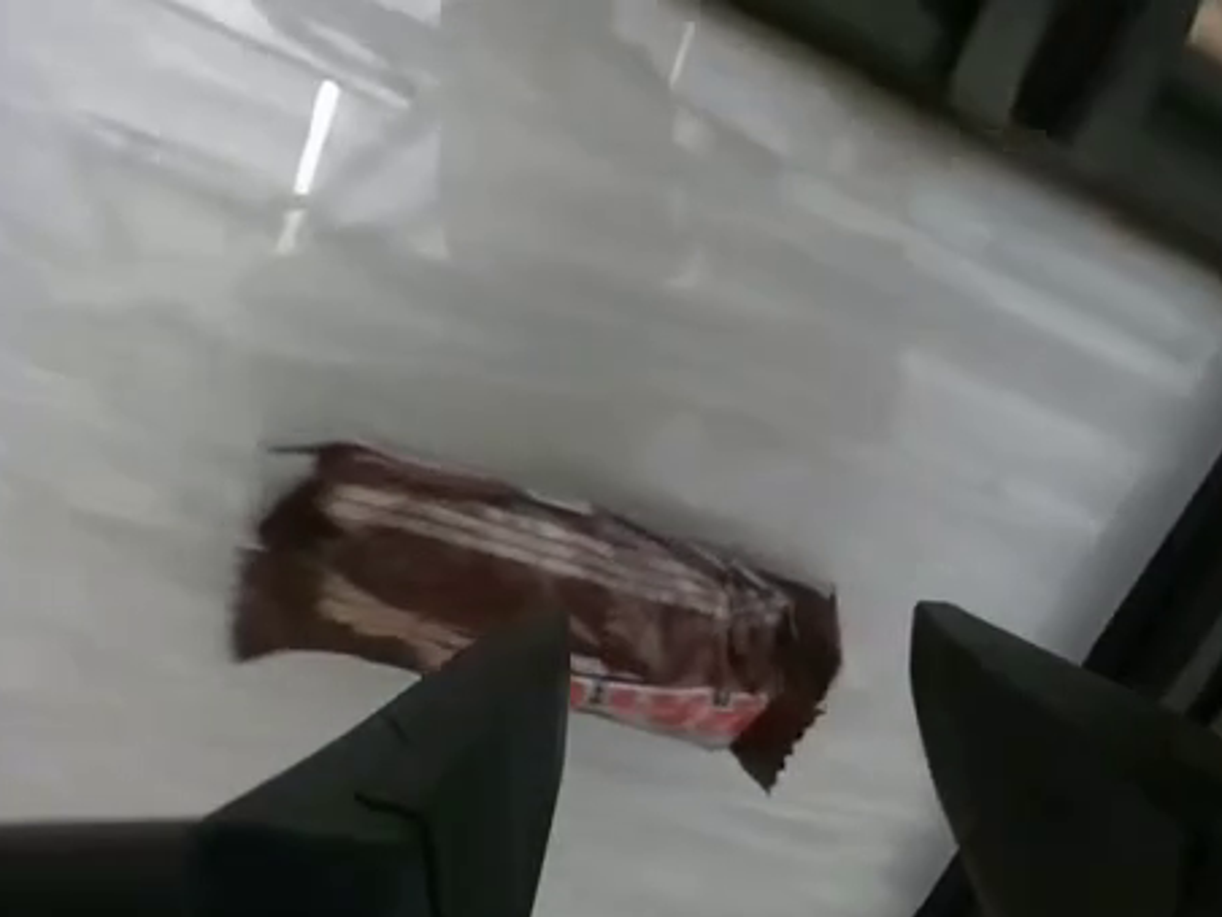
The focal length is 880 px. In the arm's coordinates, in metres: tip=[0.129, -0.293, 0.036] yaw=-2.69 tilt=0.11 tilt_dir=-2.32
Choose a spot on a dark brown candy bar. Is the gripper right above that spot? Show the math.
Dark brown candy bar: pixel (414, 553)
Going straight down, the gripper lands at: (703, 538)
Offset right in the image ≈ -0.045 m
Offset up in the image ≈ 0.002 m
Image right, in the arm's axes = (cos(yaw), sin(yaw)) = (cos(-2.69), sin(-2.69)) = (-0.900, -0.436)
Image up, in the arm's axes = (-sin(yaw), cos(yaw)) = (0.436, -0.900)
Move = offset right × image right + offset up × image up = -0.045 × (-0.900, -0.436) + 0.002 × (0.436, -0.900) = (0.041, 0.018) m
Target = tip + move = (0.129, -0.293) + (0.041, 0.018) = (0.170, -0.275) m
Length of the move = √(0.041² + 0.018²) = 0.045 m
Lined up (within 0.02 m)? 0.045 ≥ 0.02, so no
